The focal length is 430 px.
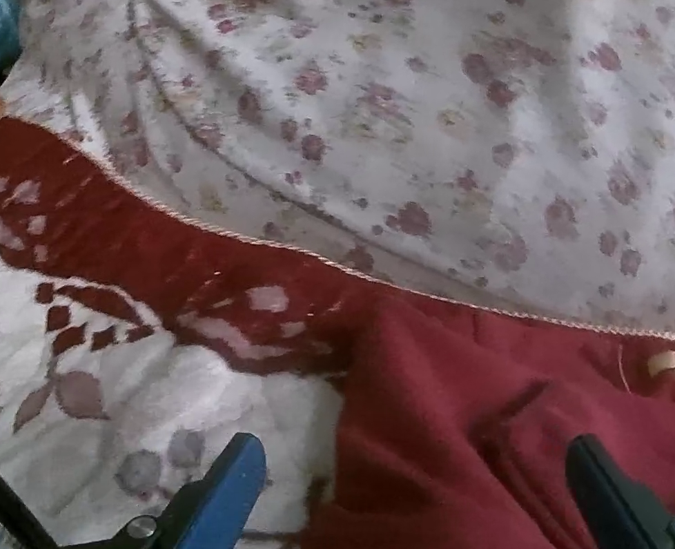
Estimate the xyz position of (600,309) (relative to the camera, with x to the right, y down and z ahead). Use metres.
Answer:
(0.205, 0.024, 0.287)

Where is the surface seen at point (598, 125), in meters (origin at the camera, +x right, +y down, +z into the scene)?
(0.190, -0.120, 0.264)

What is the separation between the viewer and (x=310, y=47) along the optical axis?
12.78 inches

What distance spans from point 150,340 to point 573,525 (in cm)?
24.8

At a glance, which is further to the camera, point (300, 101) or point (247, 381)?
point (300, 101)

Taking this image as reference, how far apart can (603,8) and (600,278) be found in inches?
9.06

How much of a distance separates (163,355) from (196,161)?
0.599 ft

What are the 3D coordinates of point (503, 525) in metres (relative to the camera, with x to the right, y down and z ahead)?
(0.052, 0.083, 0.114)

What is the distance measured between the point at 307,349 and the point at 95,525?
154 millimetres

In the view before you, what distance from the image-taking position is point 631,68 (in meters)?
0.251

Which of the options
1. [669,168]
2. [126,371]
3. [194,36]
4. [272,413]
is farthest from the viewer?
[194,36]

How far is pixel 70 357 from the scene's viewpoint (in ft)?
0.787

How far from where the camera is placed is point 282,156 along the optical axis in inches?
12.83

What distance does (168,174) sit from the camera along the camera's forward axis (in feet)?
1.165

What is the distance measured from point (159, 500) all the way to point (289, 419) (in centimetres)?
7.6

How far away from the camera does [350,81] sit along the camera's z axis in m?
0.314

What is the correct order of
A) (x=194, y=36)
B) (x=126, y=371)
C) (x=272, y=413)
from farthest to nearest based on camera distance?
1. (x=194, y=36)
2. (x=126, y=371)
3. (x=272, y=413)

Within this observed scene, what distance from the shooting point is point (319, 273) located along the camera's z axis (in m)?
0.319

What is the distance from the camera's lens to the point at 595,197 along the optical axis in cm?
27.0

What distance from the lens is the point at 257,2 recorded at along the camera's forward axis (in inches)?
13.33

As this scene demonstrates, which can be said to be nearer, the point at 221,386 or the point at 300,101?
the point at 221,386

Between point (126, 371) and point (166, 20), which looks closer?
point (126, 371)

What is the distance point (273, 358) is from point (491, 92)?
0.243 m
